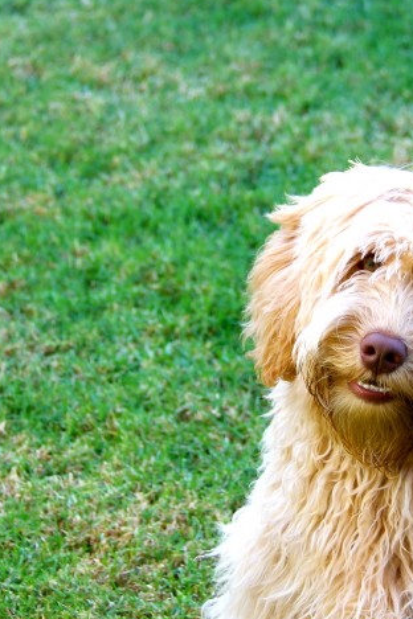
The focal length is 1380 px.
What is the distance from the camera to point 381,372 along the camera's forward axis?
219 centimetres

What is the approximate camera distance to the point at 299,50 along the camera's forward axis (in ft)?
18.4

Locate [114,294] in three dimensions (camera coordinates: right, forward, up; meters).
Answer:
(-0.28, 4.29, 0.05)

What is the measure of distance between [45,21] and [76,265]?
1.86 meters

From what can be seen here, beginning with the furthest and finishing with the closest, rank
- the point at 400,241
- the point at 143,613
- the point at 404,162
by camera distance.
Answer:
the point at 404,162 > the point at 143,613 > the point at 400,241

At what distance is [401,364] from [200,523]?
1419 mm

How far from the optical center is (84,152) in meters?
5.00

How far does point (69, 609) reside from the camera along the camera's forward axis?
326 centimetres

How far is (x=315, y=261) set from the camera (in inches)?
93.8

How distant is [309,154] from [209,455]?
5.06 ft

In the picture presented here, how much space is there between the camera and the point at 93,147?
503 centimetres

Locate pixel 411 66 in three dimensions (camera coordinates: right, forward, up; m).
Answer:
(0.81, 5.43, 0.97)

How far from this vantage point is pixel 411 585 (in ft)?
7.86

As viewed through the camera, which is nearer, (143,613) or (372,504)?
(372,504)

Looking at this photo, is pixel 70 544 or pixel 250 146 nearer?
pixel 70 544

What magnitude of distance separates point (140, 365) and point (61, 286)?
49 centimetres

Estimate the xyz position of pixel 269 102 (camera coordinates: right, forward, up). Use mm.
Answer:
(240, 5249, 793)

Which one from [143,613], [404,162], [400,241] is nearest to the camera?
[400,241]

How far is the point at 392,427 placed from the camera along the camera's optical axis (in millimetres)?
2277

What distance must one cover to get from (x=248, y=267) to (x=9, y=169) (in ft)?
3.48

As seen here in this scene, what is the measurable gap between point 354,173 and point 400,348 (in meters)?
0.44

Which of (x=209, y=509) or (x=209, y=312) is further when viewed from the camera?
(x=209, y=312)

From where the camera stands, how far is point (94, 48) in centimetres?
571
